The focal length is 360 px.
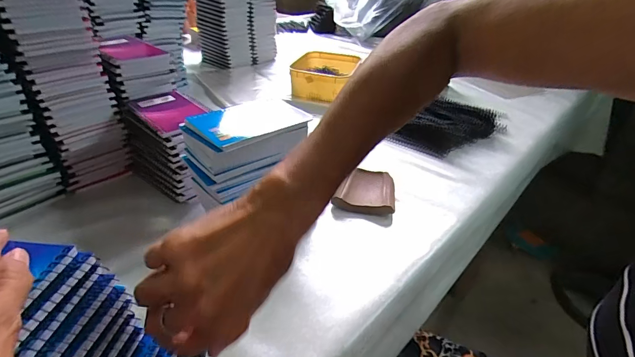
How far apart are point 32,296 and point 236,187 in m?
0.231

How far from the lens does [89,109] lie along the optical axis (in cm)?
49.1

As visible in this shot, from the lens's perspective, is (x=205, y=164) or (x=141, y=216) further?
(x=141, y=216)

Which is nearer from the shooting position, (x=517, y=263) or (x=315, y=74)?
(x=315, y=74)

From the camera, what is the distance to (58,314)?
0.216 meters

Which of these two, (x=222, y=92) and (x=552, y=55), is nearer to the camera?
(x=552, y=55)

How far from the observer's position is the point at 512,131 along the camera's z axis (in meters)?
0.790

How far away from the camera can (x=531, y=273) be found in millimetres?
1573

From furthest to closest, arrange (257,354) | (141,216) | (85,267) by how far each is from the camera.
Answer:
(141,216), (257,354), (85,267)

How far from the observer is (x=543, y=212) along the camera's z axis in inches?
62.99

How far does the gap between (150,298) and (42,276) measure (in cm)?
6.3

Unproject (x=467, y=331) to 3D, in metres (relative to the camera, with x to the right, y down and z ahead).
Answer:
(0.606, 0.618, 1.441)

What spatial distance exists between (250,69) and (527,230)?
1.408 meters

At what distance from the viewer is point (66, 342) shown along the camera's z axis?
0.214m

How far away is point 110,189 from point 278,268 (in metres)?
0.408

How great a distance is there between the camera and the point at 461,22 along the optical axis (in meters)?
0.291

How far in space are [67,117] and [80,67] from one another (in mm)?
69

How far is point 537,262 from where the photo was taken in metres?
1.596

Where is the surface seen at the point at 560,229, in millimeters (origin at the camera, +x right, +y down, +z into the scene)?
(1076, 227, 1582)

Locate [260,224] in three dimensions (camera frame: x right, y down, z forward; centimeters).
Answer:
(-3.6, 2.9, 22.5)

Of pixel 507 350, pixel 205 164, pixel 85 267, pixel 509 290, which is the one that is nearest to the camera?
pixel 85 267

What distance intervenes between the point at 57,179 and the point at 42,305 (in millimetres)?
358

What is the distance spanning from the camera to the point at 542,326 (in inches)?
56.11
